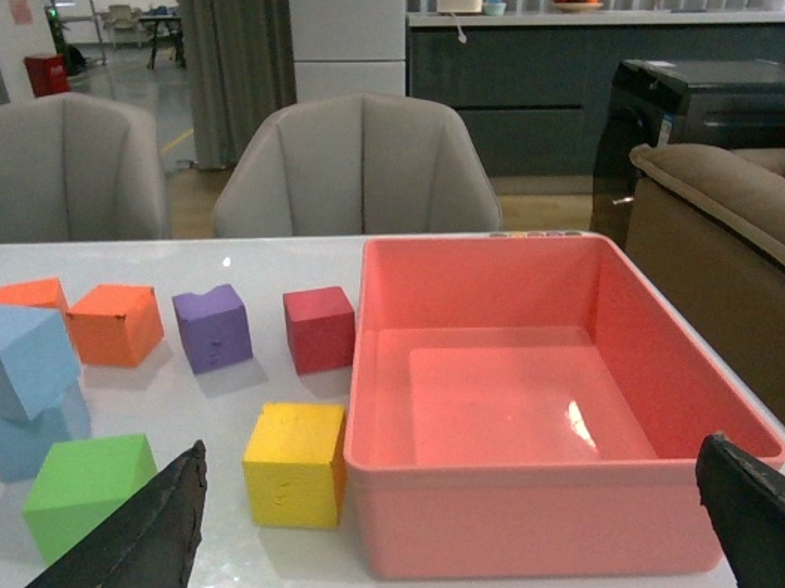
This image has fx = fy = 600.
will need to grip the purple cube near (215, 326), how wide is it
approximately 0.062 m
Between the light-blue block near (6, 360) and the pink bin, which is further from where the shot was taken?
the pink bin
How far is the purple cube near (215, 326) away from the light-blue block near (6, 360)?
approximately 0.193 m
Tell me how far into the scene the purple cube near (215, 326) sits, measured from the camera.
approximately 0.559 m
